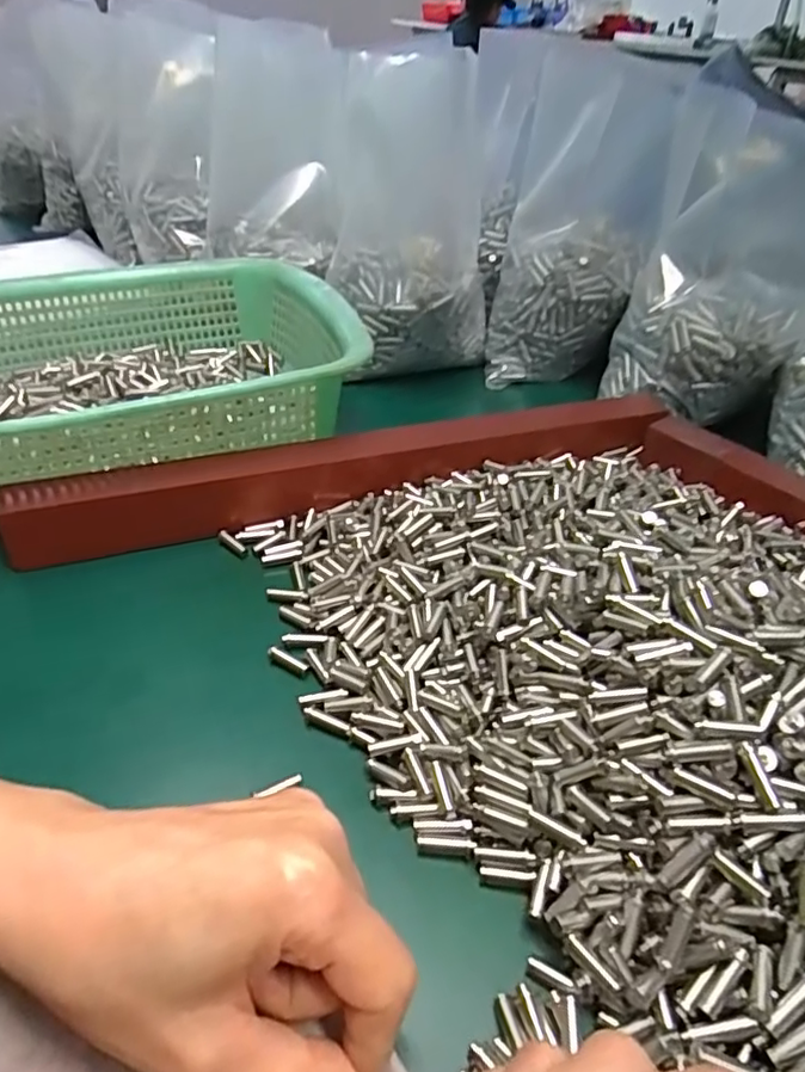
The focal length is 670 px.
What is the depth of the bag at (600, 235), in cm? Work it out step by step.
Endpoints: (611, 45), (537, 381)
Real span ≈ 26.4 cm
Apparent span = √((611 − 537)² + (381 − 45)²) = 344 px
Depth = focal length × real span ÷ apparent span = 670 × 26.4 ÷ 344 = 51.4 cm
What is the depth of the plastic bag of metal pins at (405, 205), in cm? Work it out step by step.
Endpoints: (403, 43), (414, 372)
Real span ≈ 25.2 cm
Apparent span = √((414 − 403)² + (372 − 43)²) = 329 px
Depth = focal length × real span ÷ apparent span = 670 × 25.2 ÷ 329 = 51.3 cm
